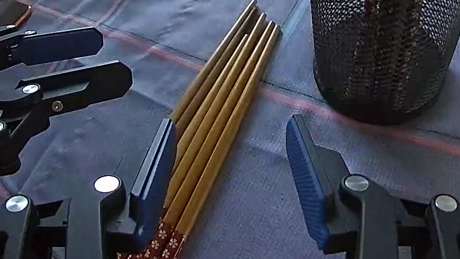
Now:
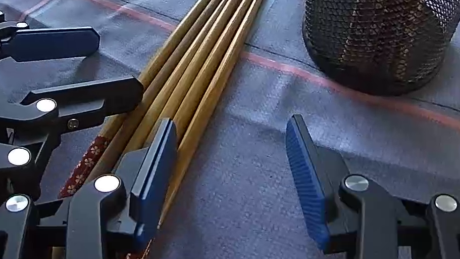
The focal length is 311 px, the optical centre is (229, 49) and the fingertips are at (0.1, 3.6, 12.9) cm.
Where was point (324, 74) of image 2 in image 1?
[331, 107]
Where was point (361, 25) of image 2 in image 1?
[362, 64]
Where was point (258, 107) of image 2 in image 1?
[272, 139]
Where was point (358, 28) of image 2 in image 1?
[359, 67]
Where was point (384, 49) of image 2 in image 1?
[383, 85]
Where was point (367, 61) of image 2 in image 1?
[369, 95]
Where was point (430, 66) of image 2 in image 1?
[427, 97]
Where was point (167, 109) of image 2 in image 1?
[194, 143]
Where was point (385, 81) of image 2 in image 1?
[385, 112]
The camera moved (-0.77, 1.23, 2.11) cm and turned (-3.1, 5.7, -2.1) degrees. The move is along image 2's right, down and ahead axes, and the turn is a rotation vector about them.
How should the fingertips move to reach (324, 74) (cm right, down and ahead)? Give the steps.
Same point in image 1: (331, 107)
Lens distortion: too large to triangulate
Depth ≈ 14.4 cm
Right of the camera = (x - centre x) · depth / focal length = (324 - 229) · 14.4 / 311 = 4.4 cm
Down from the camera = (y - centre y) · depth / focal length = (74 - 49) · 14.4 / 311 = 1.2 cm
From the fingertips = (right, down, depth) - fingertips = (4.4, 1.2, 14.4) - (0.1, 3.6, 12.9) = (4.3, -2.4, 1.5) cm
Between the fingers? no
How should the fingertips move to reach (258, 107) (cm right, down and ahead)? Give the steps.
Same point in image 1: (272, 139)
Lens distortion: too large to triangulate
Depth ≈ 13.7 cm
Right of the camera = (x - centre x) · depth / focal length = (258 - 229) · 13.7 / 311 = 1.3 cm
Down from the camera = (y - centre y) · depth / focal length = (107 - 49) · 13.7 / 311 = 2.6 cm
From the fingertips = (right, down, depth) - fingertips = (1.3, 2.6, 13.7) - (0.1, 3.6, 12.9) = (1.2, -1.0, 0.8) cm
Between the fingers? maybe
